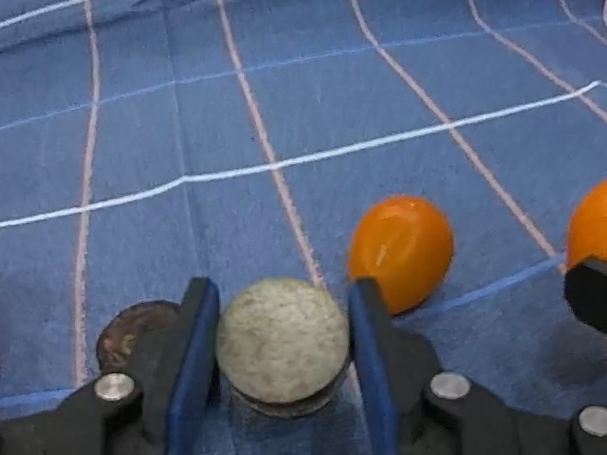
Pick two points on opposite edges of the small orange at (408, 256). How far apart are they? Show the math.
True size ≈ 3.3 cm
Edges: (363, 217), (439, 283)
Size in the image = √((439 - 363)² + (283 - 217)²) = 101 px
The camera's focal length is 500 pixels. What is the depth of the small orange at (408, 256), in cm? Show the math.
Distance = focal length × true size / size in the image = 500 × 3.3 / 101 = 16.3 cm
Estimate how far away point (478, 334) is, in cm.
15.0
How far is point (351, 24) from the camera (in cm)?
31.9
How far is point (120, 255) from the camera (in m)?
0.19
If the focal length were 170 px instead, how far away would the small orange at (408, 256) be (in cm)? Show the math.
Distance = focal length × true size / size in the image = 170 × 3.3 / 101 = 5.6 cm
